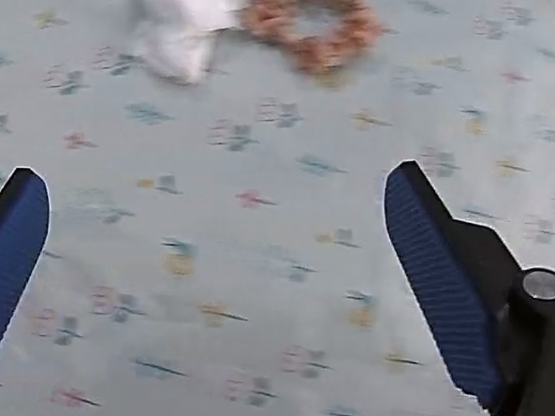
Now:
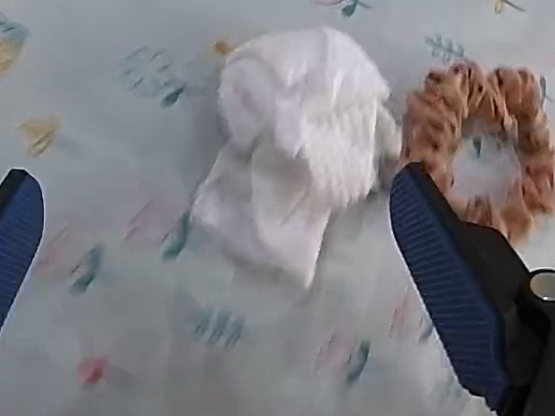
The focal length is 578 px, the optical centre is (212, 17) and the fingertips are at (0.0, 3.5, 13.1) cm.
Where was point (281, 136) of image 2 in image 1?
out of view
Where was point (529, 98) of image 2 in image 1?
out of view
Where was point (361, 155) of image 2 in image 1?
[216, 0]
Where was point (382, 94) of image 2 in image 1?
out of view
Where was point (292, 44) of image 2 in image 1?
out of view
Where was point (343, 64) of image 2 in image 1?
out of view
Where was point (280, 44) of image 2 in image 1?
out of view
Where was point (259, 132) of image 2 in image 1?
out of view
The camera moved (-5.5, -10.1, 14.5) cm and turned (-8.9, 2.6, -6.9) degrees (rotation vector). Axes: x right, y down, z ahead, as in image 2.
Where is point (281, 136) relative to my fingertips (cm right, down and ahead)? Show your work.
Match in image 1: out of view, so can't triangulate
Estimated depth ≈ 16.4 cm
Right of the camera = (x - centre x) * depth / focal length = (281 - 212) * 16.4 / 578 = 2.0 cm
Down from the camera = (y - centre y) * depth / focal length = (136 - 17) * 16.4 / 578 = 3.4 cm
From the fingertips = (right, down, depth) - fingertips = (2.0, 3.4, 16.4) - (0.0, 3.5, 13.1) = (2.0, -0.1, 3.3) cm
Would the fingertips close on that exact spot? no
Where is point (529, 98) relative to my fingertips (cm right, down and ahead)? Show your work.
Match in image 1: out of view, so can't triangulate
Estimated depth ≈ 20.0 cm
Right of the camera ≈ 12.4 cm
Down from the camera ≈ 3.2 cm
From the fingertips = (right, down, depth) - fingertips = (12.4, 3.2, 20.0) - (0.0, 3.5, 13.1) = (12.4, -0.3, 6.9) cm
Would the fingertips close on that exact spot? no
